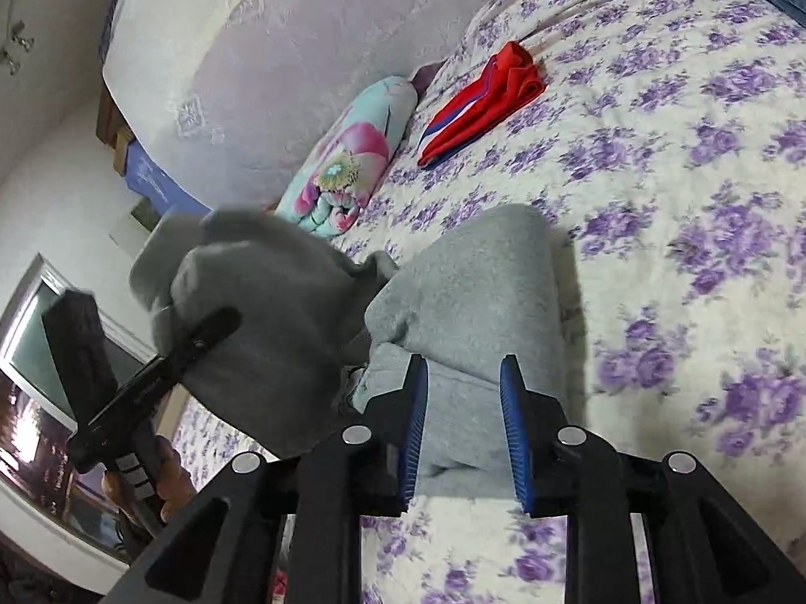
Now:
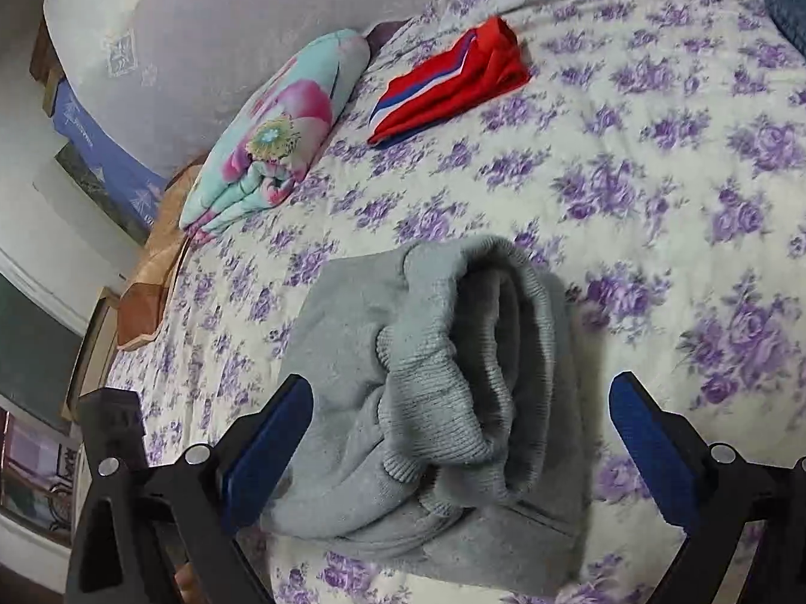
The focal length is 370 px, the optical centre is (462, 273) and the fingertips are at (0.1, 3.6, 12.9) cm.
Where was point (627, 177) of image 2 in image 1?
[618, 139]
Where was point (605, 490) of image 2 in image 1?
[604, 383]
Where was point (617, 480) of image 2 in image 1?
[615, 372]
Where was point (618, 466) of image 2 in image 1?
[616, 359]
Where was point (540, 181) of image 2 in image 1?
[550, 160]
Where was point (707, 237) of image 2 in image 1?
[687, 165]
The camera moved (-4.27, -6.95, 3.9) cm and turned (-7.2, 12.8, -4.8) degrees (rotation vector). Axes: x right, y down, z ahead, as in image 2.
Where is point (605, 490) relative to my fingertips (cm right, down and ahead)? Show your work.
Match in image 1: (604, 383)
Lens distortion: too large to triangulate
Depth by eye ~ 14.9 cm
Right of the camera ~ 7.1 cm
Down from the camera ~ 10.7 cm
Offset = (right, down, depth) - fingertips = (7.1, 10.7, 14.9) - (0.1, 3.6, 12.9) = (7.0, 7.1, 2.0) cm
Is that point where the fingertips would close? no
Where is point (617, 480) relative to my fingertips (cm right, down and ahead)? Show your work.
Match in image 1: (615, 372)
Lens distortion: too large to triangulate
Depth by eye ~ 14.9 cm
Right of the camera ~ 7.6 cm
Down from the camera ~ 10.1 cm
Offset = (right, down, depth) - fingertips = (7.6, 10.1, 14.9) - (0.1, 3.6, 12.9) = (7.5, 6.5, 2.0) cm
Is that point where the fingertips would close? no
